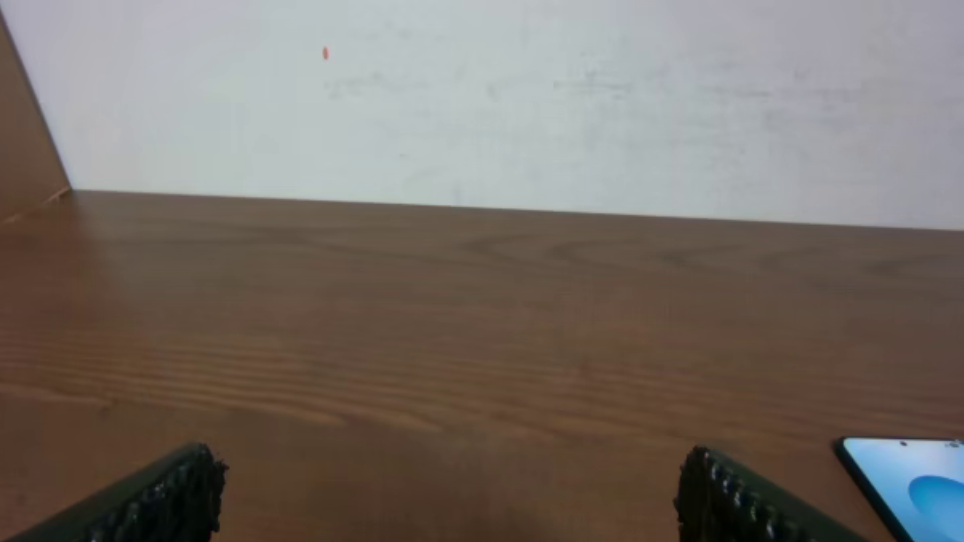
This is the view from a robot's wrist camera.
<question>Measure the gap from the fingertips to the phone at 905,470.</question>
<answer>About 32.3 cm.</answer>
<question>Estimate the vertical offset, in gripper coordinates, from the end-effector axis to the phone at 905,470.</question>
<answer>Down by 14.5 cm.</answer>
